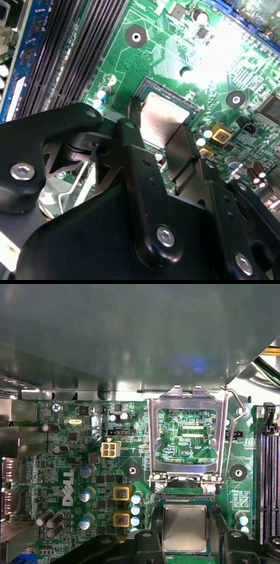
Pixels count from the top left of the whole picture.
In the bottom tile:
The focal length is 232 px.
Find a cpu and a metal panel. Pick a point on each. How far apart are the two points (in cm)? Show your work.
Cpu: at (185, 528), depth ≈ 15.5 cm
Metal panel: at (133, 330), depth ≈ 7.0 cm
Offset in the image plane ≈ 9.9 cm
Depth offset = 15.5 - 7.0 = 8.5 cm
Total distance = √(offset in the image plane² + depth offset²) = √(9.9² + 8.5²) = 13.0 cm
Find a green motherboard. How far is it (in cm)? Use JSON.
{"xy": [75, 458], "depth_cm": 16.5}
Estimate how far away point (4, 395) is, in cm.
16.1
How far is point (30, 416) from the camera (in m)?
0.16
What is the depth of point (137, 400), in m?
0.17
